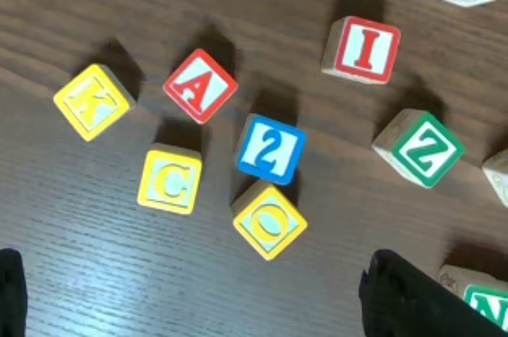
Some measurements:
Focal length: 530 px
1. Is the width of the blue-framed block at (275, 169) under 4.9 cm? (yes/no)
yes
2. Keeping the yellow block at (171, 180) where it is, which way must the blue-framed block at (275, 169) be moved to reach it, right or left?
left
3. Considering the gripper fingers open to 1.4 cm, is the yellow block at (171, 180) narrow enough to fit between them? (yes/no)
no
